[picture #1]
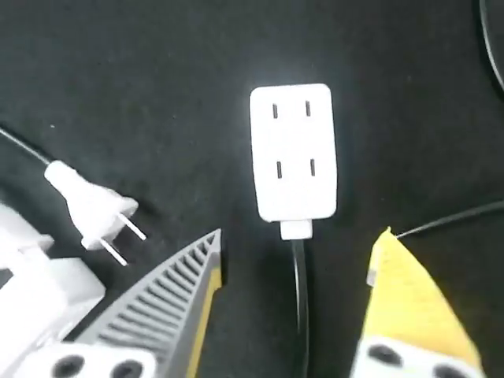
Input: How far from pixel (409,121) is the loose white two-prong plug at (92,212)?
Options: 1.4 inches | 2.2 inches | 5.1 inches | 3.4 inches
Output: 5.1 inches
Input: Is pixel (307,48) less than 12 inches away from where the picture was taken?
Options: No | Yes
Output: Yes
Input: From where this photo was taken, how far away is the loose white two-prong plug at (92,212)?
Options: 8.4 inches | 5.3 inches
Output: 5.3 inches
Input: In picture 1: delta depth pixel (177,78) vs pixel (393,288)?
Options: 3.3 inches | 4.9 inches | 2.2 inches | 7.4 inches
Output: 2.2 inches
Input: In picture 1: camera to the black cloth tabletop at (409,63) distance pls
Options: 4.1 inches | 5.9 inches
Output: 5.9 inches
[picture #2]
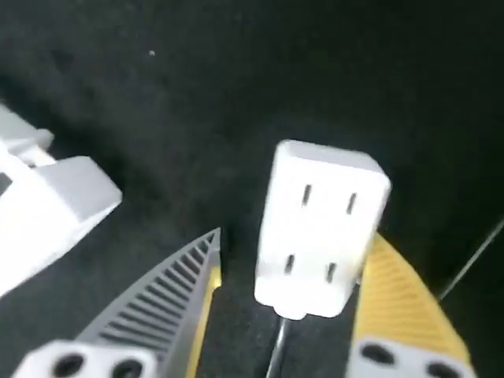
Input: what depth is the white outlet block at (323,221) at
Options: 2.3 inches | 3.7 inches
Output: 3.7 inches
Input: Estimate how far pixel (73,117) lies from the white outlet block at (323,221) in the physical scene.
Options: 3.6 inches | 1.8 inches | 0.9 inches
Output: 3.6 inches
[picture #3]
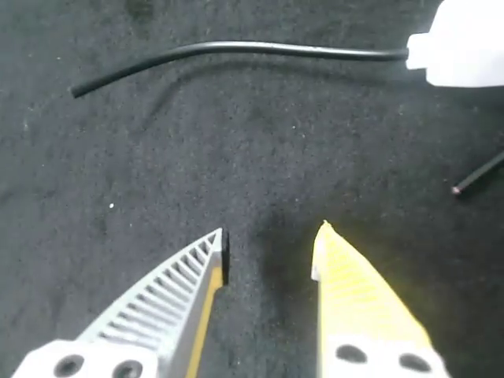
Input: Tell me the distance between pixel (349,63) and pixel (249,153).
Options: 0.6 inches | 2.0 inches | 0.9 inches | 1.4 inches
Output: 2.0 inches
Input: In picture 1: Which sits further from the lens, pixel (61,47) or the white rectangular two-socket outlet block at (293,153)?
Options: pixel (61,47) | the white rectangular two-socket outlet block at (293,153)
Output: pixel (61,47)
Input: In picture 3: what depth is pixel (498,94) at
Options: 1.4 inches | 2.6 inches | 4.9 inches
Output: 4.9 inches
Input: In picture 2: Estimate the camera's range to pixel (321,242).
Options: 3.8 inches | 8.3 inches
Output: 3.8 inches
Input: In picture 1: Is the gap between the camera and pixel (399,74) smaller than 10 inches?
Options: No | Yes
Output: Yes
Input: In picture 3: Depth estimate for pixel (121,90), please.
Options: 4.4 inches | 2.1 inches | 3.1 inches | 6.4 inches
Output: 6.4 inches
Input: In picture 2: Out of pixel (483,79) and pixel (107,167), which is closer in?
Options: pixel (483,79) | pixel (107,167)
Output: pixel (483,79)
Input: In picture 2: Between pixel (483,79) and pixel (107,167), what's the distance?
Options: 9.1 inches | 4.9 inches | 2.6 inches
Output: 4.9 inches
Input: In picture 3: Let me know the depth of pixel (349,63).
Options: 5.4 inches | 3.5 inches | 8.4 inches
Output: 5.4 inches
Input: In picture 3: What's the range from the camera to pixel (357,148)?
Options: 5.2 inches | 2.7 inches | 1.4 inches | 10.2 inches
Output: 5.2 inches
